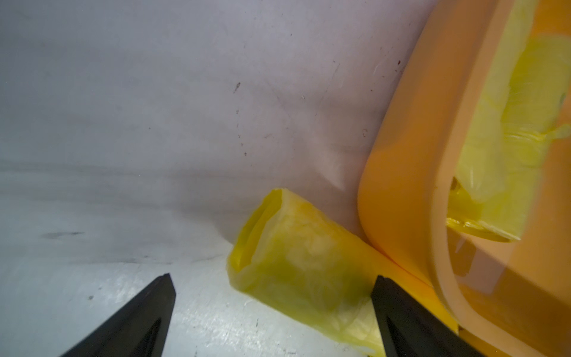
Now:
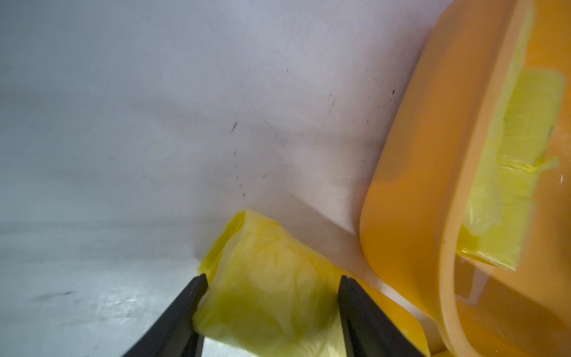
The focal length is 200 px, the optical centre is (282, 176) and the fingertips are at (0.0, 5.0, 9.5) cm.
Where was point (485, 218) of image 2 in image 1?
[487, 182]
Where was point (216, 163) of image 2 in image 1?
[219, 121]
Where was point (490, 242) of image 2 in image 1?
[493, 210]
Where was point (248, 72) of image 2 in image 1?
[252, 34]
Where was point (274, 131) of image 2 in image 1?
[277, 94]
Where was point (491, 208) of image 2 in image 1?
[493, 171]
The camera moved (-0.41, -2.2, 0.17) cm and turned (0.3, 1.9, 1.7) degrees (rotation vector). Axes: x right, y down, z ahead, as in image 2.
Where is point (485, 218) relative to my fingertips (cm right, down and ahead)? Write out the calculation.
Match in image 1: (487, 182)
Lens distortion: small
Without the rotation = (487, 182) rotated by (-0.3, -1.9, -1.7) degrees = (474, 177)
Parallax in y = 177 − 218 = -41 px
Pixels from centre = 177 − 176 = 1 px
Depth = (focal length × move down − pixels from centre × move ahead) ÷ parallax = (200 × (-2.2) − 1 × 0.17) ÷ (-41) = (-440 − 0.17) ÷ (-41) = -440.17 ÷ (-41) = 10.7 cm
Right of the camera ≈ 10.9 cm
Down from the camera ≈ 2.1 cm
Offset = (right, down, depth) − fingertips = (10.9, 2.1, 10.7) − (0.0, 5.0, 9.5) = (10.9, -2.9, 1.2) cm
Between the fingers? no
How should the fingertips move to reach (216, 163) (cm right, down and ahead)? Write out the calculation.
Match in image 1: (219, 121)
Lens distortion: small
Without the rotation = (219, 121) rotated by (-0.3, -1.9, -1.7) degrees = (210, 124)
Parallax in y = 124 − 163 = -39 px
Pixels from centre = 124 − 176 = -52 px
Depth = (focal length × move down − pixels from centre × move ahead) ÷ parallax = (200 × (-2.2) − (-52) × 0.17) ÷ (-39) = (-440 − (-8.84)) ÷ (-39) = -431.16 ÷ (-39) = 11.1 cm
Right of the camera = (x − centre x) × depth ÷ focal length = (216 − 282) × 11.1 ÷ 200 = -3.7 cm
Down from the camera = (y − centre y) × depth ÷ focal length = (163 − 176) × 11.1 ÷ 200 = -0.7 cm
Offset = (right, down, depth) − fingertips = (-3.7, -0.7, 11.1) − (0.0, 5.0, 9.5) = (-3.7, -5.7, 1.6) cm
Between the fingers? no
